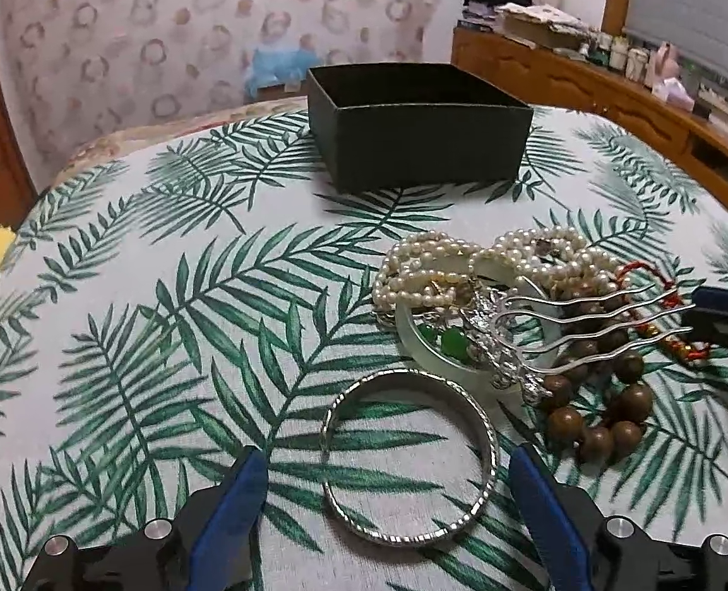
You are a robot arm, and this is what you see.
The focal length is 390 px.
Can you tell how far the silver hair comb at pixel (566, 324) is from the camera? 5.8 in
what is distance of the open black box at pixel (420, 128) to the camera 8.3 in
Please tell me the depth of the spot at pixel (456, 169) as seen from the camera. 9.3 in
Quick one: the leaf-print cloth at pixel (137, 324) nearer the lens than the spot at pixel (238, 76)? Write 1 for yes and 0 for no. 1
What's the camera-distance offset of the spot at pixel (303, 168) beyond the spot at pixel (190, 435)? 5.4 in
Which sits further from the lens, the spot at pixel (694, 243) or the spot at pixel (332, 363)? The spot at pixel (694, 243)
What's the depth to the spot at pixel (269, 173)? 10.2 in
